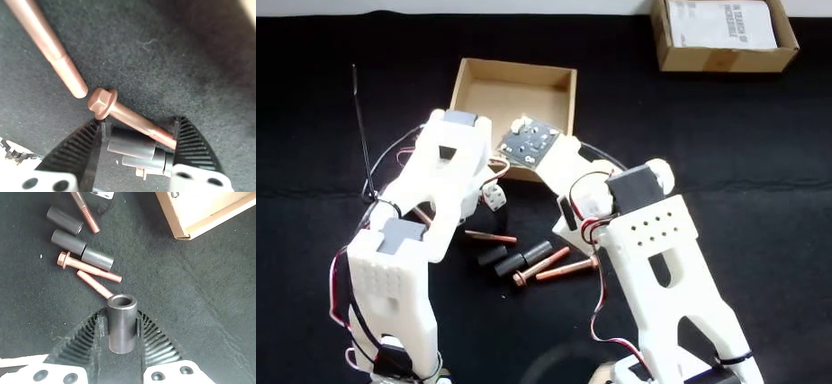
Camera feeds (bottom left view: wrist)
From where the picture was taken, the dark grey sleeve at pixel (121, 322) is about 11.7 centimeters away.
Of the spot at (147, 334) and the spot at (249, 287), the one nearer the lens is the spot at (147, 334).
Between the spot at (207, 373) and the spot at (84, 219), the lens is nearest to the spot at (84, 219).
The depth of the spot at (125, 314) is 11.4 centimeters.
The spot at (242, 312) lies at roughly 26.7 centimeters from the camera.
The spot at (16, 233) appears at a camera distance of 20.6 centimeters.
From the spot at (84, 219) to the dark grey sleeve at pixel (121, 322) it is 14.7 centimeters.
